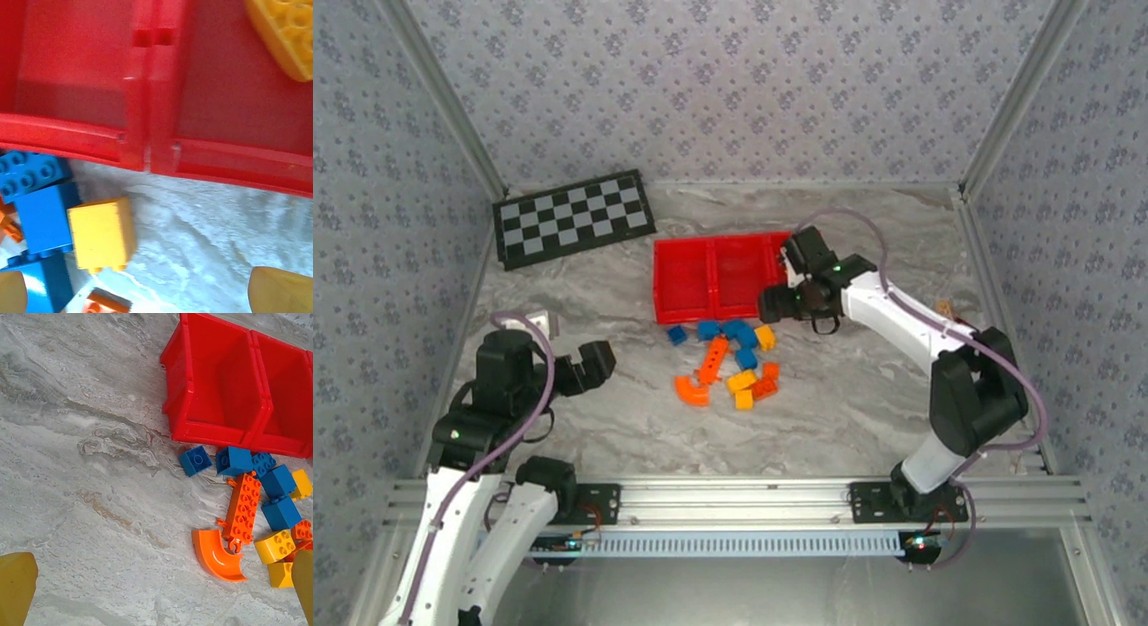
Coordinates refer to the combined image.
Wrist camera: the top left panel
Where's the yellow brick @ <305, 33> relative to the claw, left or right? Right
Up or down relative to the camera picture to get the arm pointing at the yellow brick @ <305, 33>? Up
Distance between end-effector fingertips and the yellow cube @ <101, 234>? About 8.1cm
